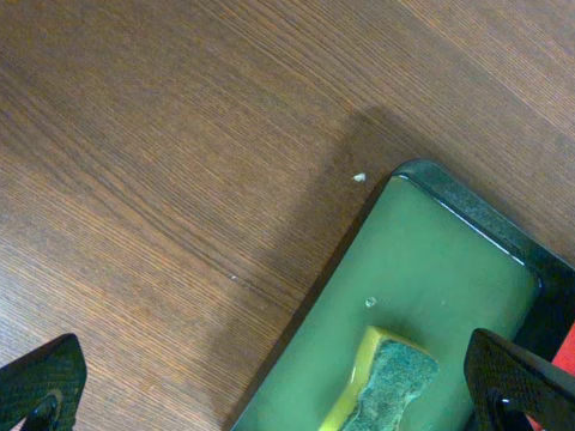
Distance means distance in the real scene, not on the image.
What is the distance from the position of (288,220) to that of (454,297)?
0.509ft

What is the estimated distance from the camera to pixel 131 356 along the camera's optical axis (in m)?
0.280

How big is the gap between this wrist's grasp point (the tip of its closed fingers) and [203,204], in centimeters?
21.2

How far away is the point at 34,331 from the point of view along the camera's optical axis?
0.268 m

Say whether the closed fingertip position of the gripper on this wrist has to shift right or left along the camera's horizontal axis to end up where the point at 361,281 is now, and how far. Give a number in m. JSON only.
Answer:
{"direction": "right", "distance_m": 0.062}

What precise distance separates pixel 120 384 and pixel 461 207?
0.295 metres

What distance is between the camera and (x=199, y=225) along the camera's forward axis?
292 millimetres

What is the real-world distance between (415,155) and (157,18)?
23.1cm

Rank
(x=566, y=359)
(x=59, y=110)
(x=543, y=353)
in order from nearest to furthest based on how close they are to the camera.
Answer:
(x=59, y=110), (x=543, y=353), (x=566, y=359)

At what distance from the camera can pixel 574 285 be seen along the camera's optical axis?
12.10 inches

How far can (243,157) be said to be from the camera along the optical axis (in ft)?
0.986

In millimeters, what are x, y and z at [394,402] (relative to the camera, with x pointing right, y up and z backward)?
(79, -139, -289)

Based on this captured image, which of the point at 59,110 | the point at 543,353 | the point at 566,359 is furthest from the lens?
the point at 566,359

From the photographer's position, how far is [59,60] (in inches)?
10.91

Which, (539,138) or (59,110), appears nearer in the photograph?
(59,110)

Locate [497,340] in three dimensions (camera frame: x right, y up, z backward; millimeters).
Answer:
(46, -28, -86)

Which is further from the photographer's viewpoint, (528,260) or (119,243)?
(528,260)

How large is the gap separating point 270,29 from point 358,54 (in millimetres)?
75

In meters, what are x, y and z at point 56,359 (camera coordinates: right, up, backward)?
(-0.050, -0.031, -0.081)

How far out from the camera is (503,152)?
34.4cm

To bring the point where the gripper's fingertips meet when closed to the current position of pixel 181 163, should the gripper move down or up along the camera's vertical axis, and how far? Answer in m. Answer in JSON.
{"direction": "up", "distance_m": 0.073}

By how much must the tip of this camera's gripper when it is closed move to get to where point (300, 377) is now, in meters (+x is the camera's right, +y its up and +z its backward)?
(0.013, -0.092, -0.207)

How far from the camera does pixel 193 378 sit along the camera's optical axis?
0.289 meters

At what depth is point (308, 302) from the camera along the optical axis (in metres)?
0.307

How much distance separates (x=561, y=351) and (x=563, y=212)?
0.123m

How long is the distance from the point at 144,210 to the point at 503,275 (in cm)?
30.1

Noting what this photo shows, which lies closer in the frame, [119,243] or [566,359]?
[119,243]
